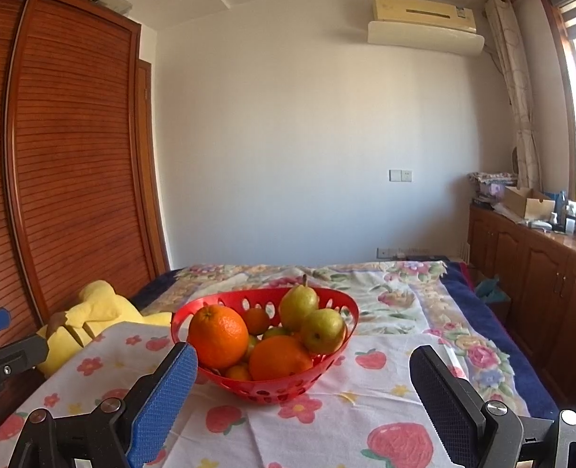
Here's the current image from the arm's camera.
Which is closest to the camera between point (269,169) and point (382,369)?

Point (382,369)

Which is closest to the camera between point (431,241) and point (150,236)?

Point (150,236)

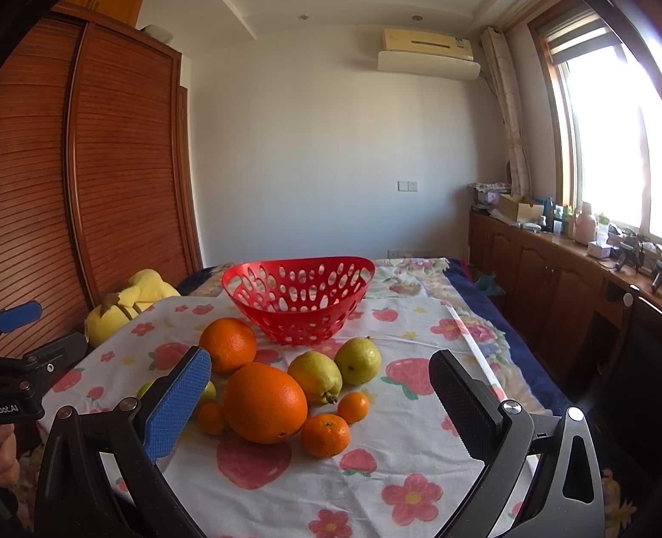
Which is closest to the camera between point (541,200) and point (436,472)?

Point (436,472)

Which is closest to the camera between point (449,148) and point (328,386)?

Point (328,386)

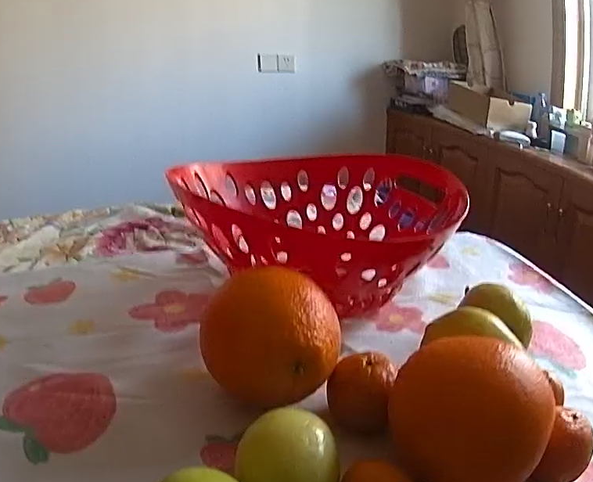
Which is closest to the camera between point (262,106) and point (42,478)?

Point (42,478)

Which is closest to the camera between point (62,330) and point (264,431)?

Point (264,431)

